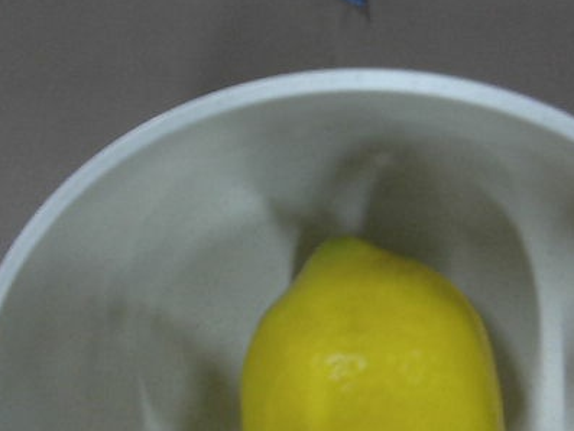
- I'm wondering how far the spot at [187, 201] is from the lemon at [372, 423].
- About 2.4 inches, straight-line.
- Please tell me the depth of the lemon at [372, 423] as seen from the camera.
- The lemon at [372, 423] sits about 5.2 inches away.
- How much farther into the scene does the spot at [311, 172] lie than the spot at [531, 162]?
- Around 1.3 inches, I think.
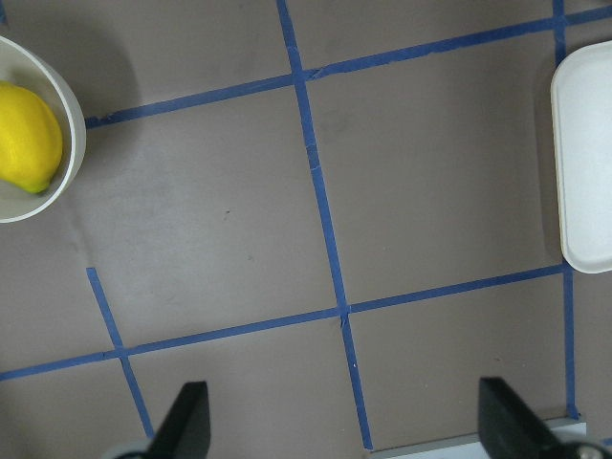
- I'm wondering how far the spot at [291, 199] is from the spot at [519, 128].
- About 9.0 inches, straight-line.
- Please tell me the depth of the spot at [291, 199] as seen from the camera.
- The spot at [291, 199] sits about 17.3 inches away.
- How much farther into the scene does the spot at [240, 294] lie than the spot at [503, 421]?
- Around 13.5 inches, I think.
